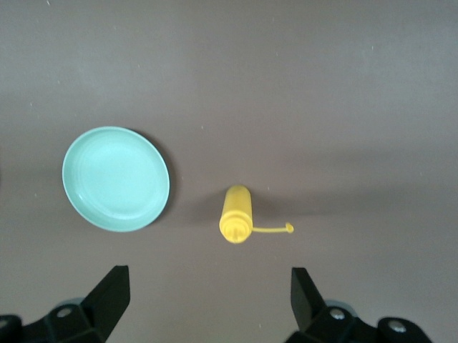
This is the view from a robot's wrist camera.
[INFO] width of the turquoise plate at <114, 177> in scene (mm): 200
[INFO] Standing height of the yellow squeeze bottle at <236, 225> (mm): 153
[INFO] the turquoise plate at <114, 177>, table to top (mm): 22
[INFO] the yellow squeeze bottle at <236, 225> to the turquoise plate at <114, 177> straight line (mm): 276
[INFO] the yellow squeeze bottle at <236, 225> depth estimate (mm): 381
